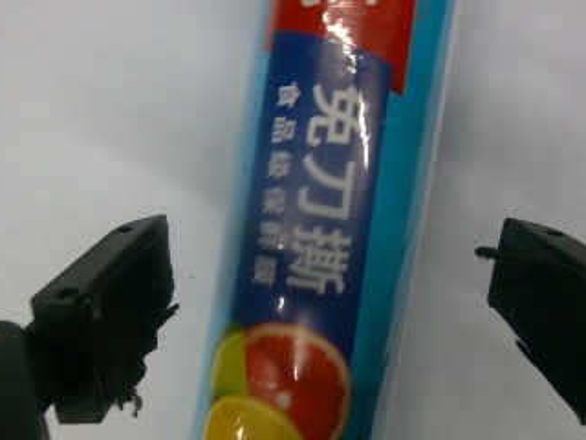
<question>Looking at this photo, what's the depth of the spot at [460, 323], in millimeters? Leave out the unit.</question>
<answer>153</answer>
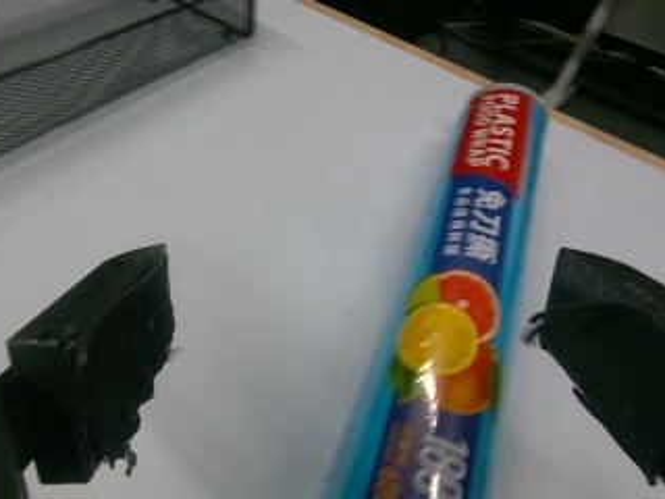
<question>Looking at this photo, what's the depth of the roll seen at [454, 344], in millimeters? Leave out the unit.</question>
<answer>181</answer>
